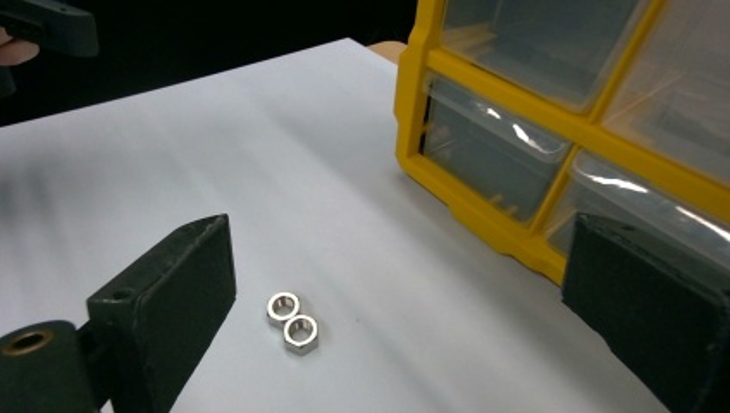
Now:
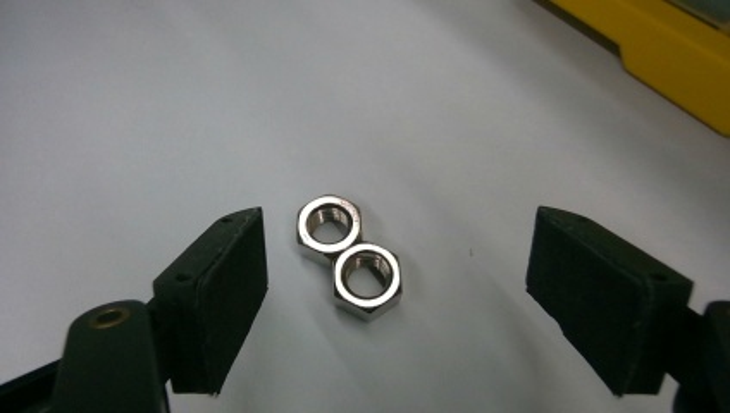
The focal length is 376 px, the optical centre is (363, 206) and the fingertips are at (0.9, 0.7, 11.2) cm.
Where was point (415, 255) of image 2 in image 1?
[328, 321]
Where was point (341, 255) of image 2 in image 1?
[288, 321]
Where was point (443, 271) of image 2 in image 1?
[342, 329]
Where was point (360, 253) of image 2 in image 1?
[298, 320]
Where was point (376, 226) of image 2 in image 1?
[308, 306]
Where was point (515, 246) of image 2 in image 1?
[380, 317]
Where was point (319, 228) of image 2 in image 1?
[279, 309]
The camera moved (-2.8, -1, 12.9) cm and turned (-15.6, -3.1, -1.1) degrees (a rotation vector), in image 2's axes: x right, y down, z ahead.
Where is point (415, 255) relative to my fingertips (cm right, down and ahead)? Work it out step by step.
Same point in image 1: (328, 321)
Lens distortion: small
Corrected for the turn = (328, 321) rotated by (15.6, 3.1, 1.1) degrees = (348, 215)
Parallax in x = 348 - 415 = -67 px
Pixels from centre = 348 - 363 = -15 px
Depth = (focal length * move right - pixels from centre * move ahead) / parallax = (376 * (-2.8) - (-15) * 12.9) / (-67) = (-1052.8 - (-193.5)) / (-67) = -859.3 / (-67) = 12.8 cm
Right of the camera = (x - centre x) * depth / focal length = (415 - 363) * 12.8 / 376 = 1.8 cm
Down from the camera = (y - centre y) * depth / focal length = (255 - 206) * 12.8 / 376 = 1.7 cm
Offset = (right, down, depth) - fingertips = (1.8, 1.7, 12.8) - (0.9, 0.7, 11.2) = (0.9, 1.0, 1.6) cm
Would closing now pinch that exact spot? maybe
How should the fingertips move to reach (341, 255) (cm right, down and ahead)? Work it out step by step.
Same point in image 1: (288, 321)
Lens distortion: small
Corrected for the turn = (288, 321) rotated by (15.6, 3.1, 1.1) degrees = (311, 214)
Parallax in y = 214 - 255 = -41 px
Pixels from centre = 214 - 206 = 8 px
Depth = (focal length * move down - pixels from centre * move ahead) / parallax = (376 * (-1) - 8 * 12.9) / (-41) = (-376 - 103.2) / (-41) = -479.2 / (-41) = 11.7 cm
Right of the camera = (x - centre x) * depth / focal length = (341 - 363) * 11.7 / 376 = -0.7 cm
Down from the camera = (y - centre y) * depth / focal length = (255 - 206) * 11.7 / 376 = 1.5 cm
Offset = (right, down, depth) - fingertips = (-0.7, 1.5, 11.7) - (0.9, 0.7, 11.2) = (-1.6, 0.8, 0.5) cm
Would closing now pinch that exact spot? yes
